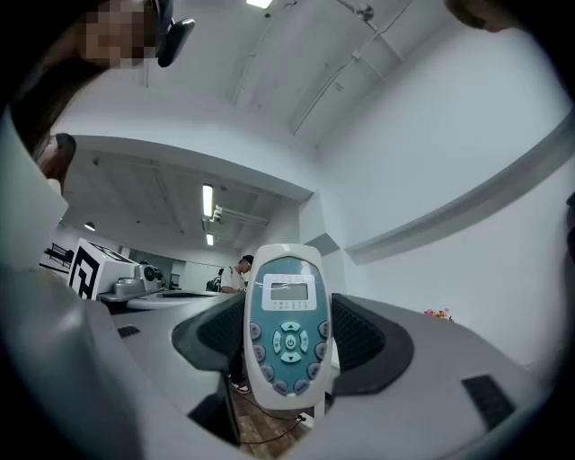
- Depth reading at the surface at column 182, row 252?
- approximately 485 cm
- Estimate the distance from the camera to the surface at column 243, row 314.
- approximately 8 cm
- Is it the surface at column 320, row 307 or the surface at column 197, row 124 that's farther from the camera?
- the surface at column 197, row 124
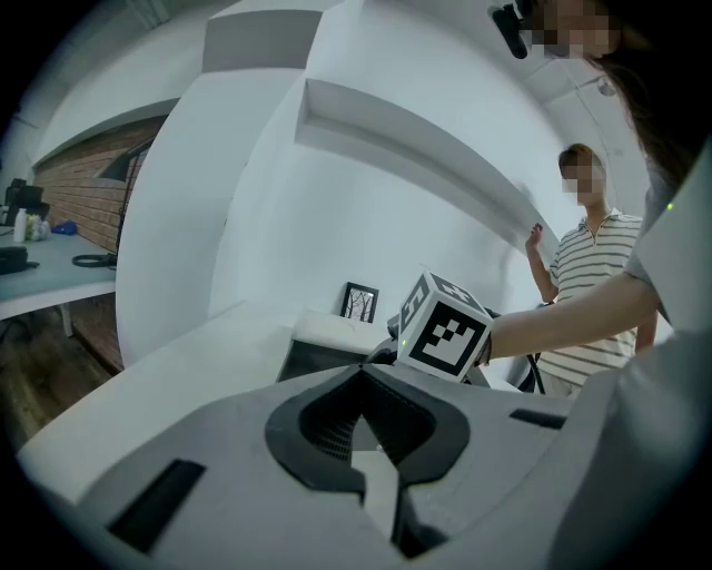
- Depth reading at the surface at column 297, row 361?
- approximately 25 cm
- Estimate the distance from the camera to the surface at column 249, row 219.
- approximately 39 cm
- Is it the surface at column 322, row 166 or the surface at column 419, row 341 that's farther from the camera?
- the surface at column 322, row 166
